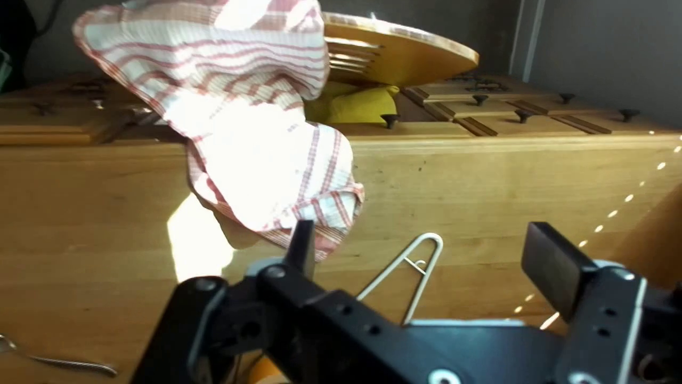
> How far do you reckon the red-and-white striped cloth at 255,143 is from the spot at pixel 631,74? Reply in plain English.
Somewhere around 80.2 cm.
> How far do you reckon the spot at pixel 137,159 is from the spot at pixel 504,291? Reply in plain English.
Somewhere around 56.4 cm.
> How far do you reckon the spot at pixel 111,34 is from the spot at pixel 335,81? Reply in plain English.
Somewhere around 45.2 cm.
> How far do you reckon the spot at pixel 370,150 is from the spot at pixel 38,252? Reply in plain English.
Somewhere around 45.6 cm.
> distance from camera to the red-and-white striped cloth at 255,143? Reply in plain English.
About 48.9 cm from the camera.
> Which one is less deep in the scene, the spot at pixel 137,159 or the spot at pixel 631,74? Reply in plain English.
Pretty sure it's the spot at pixel 137,159.
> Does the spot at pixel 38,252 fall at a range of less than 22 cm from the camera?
No
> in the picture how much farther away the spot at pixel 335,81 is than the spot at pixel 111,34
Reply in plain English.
About 38.8 cm.
